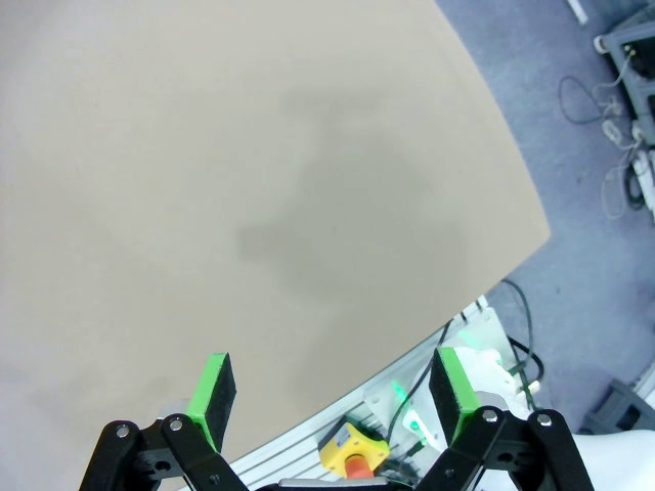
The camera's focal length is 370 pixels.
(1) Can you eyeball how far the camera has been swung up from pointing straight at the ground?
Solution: 15 degrees.
